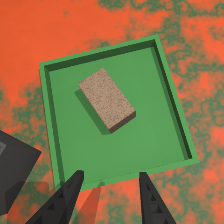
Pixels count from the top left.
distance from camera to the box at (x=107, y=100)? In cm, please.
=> Its depth is about 26.1 cm.
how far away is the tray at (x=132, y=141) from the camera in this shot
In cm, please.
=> I'd say 27.6 cm.
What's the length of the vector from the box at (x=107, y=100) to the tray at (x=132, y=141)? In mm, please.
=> Somewhere around 64 mm.
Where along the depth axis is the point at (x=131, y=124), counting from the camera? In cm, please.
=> The point at (x=131, y=124) sits about 28.2 cm away.
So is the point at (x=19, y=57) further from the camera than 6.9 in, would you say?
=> Yes.
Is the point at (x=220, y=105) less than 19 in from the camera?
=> Yes.
